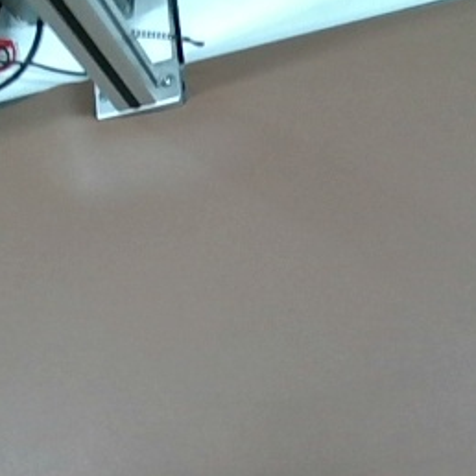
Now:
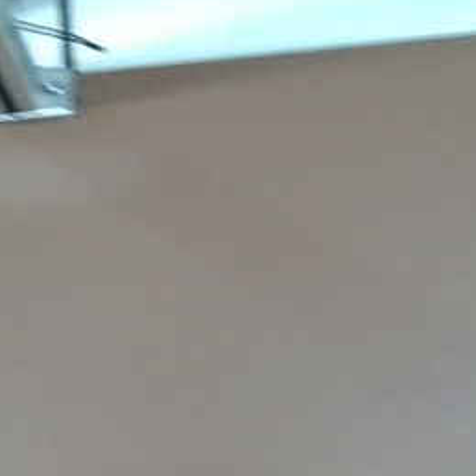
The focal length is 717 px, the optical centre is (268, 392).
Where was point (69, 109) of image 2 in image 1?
[181, 97]
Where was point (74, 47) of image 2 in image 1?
[182, 40]
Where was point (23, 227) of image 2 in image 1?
[149, 203]
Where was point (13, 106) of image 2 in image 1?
[134, 100]
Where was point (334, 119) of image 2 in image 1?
[410, 78]
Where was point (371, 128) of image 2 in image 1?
[444, 82]
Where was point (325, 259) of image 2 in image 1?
[403, 208]
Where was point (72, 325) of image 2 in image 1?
[193, 281]
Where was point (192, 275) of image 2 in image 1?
[288, 232]
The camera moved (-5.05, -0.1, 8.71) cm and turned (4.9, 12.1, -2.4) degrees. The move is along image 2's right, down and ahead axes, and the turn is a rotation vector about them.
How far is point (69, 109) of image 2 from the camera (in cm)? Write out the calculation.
In image 1: (181, 97)
Lens distortion: small
Corrected for the turn = (181, 97) rotated by (-4.9, -12.1, 2.4) degrees = (38, 148)
Disparity in y = 148 - 109 = 39 px
Pixels from centre = 148 - 392 = -244 px
Depth = (focal length × move down - pixels from centre × move ahead) / disparity = (717 × (-0.1) - (-244) × 8.71) / 39 = (-71.7 - (-2125.24)) / 39 = 2053.54 / 39 = 52.7 cm
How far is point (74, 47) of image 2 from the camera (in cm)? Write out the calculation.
In image 1: (182, 40)
Lens distortion: small
Corrected for the turn = (182, 40) rotated by (-4.9, -12.1, 2.4) degrees = (43, 93)
Disparity in y = 93 - 47 = 46 px
Pixels from centre = 93 - 392 = -299 px
Depth = (focal length × move down - pixels from centre × move ahead) / disparity = (717 × (-0.1) - (-299) × 8.71) / 46 = (-71.7 - (-2604.29)) / 46 = 2532.59 / 46 = 55.1 cm
